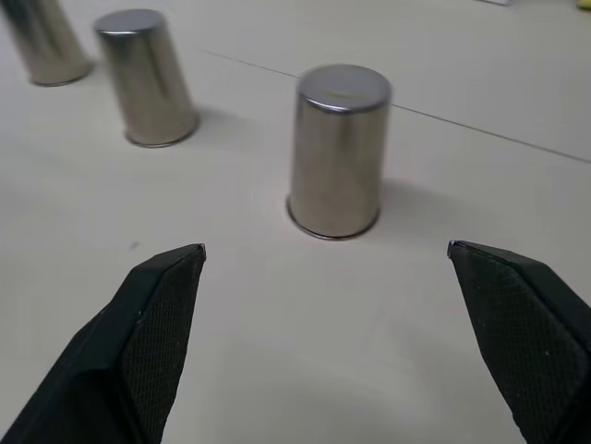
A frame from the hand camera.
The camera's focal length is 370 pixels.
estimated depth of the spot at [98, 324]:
2.5 in
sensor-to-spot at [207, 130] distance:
11.2 in
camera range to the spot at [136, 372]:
2.4 in
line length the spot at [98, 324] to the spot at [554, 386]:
3.2 in
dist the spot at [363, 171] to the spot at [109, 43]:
6.9 in
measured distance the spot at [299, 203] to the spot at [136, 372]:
6.2 in
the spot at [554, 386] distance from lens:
2.5 in
